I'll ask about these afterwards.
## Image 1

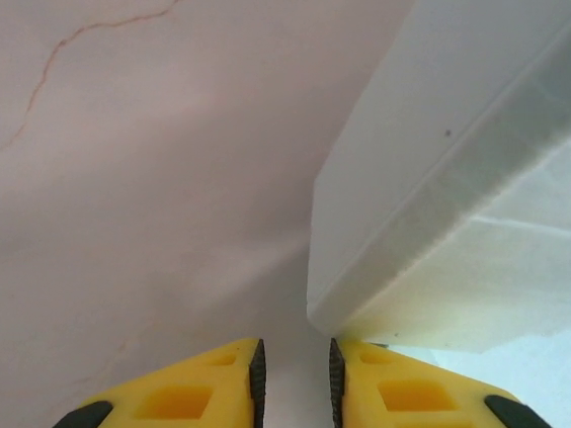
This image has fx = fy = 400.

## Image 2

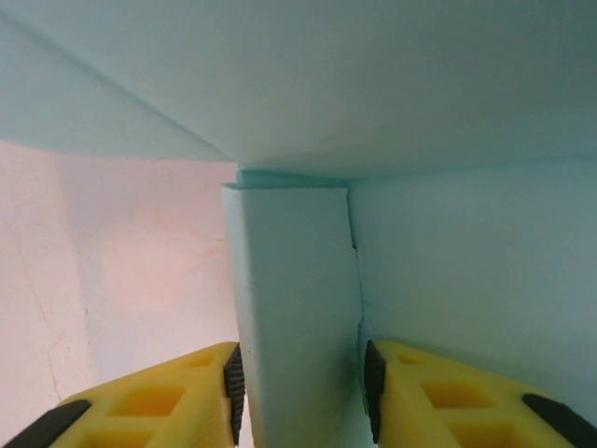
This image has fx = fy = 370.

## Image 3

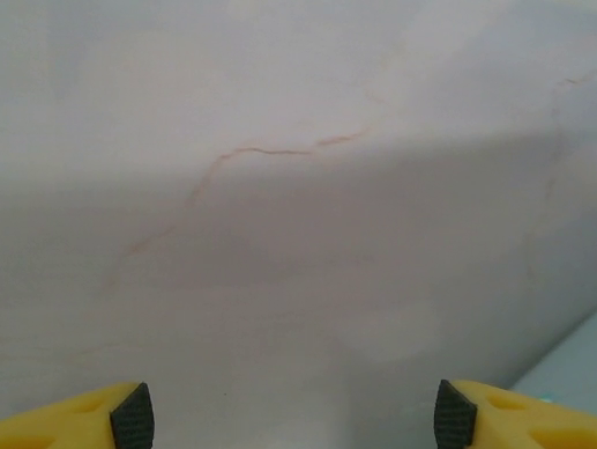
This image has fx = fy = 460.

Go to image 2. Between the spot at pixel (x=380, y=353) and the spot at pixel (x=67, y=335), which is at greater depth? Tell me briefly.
Farther: the spot at pixel (x=67, y=335)
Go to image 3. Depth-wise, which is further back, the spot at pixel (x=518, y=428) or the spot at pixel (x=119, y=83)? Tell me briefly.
The spot at pixel (x=119, y=83) is the more distant one.
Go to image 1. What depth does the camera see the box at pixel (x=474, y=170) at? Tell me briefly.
Around 0.056 meters.
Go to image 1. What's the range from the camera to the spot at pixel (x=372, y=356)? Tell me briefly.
Somewhere near 0.081 meters.
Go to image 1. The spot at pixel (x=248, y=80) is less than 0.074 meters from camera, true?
No.
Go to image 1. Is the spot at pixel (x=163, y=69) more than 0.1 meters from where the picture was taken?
Yes.
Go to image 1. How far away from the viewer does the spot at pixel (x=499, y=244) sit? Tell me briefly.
Close to 0.070 meters.
